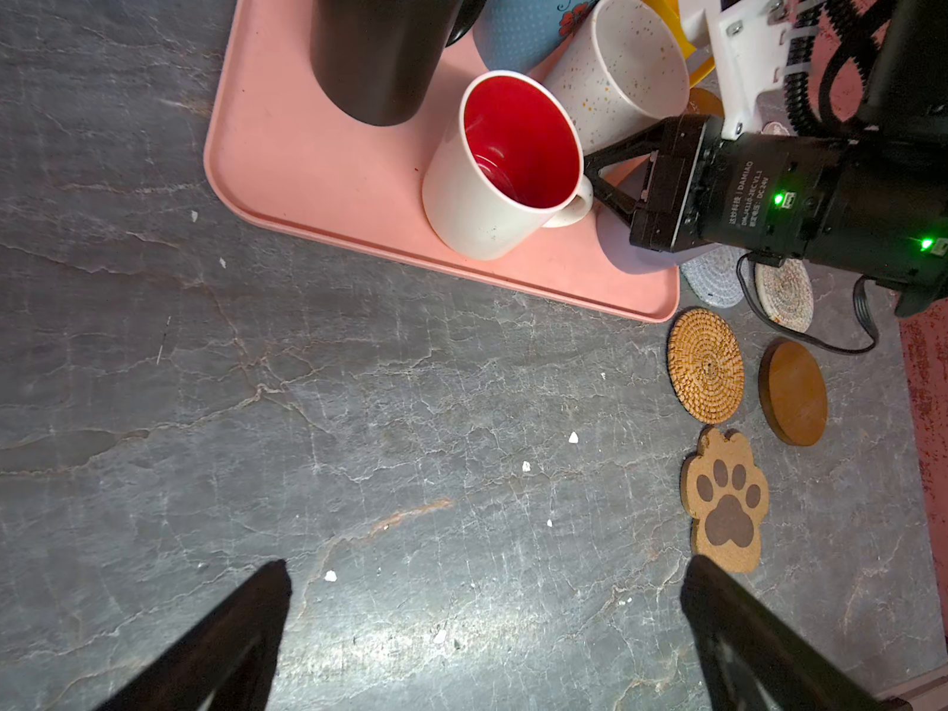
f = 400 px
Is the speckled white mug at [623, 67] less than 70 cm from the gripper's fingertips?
yes
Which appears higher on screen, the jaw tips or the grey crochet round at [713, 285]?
the grey crochet round at [713, 285]
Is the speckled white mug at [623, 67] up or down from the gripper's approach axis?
up
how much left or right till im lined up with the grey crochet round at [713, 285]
right: 24 cm
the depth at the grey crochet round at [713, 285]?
42 cm
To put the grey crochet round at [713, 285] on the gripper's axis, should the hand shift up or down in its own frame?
down
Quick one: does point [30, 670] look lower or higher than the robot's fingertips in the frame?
lower
